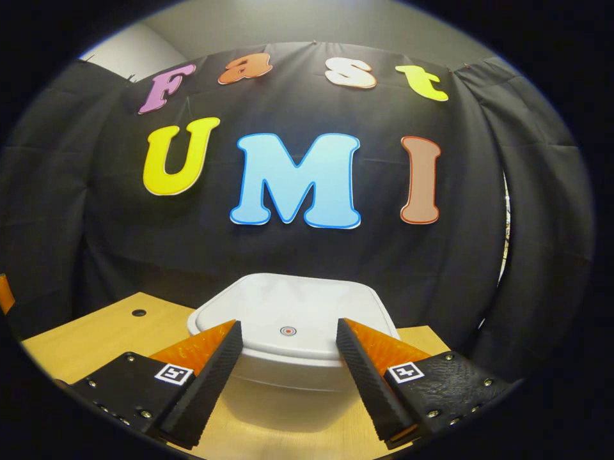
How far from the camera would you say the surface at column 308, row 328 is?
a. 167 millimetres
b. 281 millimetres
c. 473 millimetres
a
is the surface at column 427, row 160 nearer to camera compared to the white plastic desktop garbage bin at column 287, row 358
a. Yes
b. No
b
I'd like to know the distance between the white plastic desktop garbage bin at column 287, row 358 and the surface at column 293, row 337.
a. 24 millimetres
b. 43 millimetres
a
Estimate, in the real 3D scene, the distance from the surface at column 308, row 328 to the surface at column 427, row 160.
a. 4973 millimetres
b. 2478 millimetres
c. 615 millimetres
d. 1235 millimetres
c
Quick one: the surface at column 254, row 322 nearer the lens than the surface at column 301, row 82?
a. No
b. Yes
b
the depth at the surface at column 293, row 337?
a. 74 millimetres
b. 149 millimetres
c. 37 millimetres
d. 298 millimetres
b
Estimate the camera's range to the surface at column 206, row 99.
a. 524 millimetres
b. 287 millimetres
a
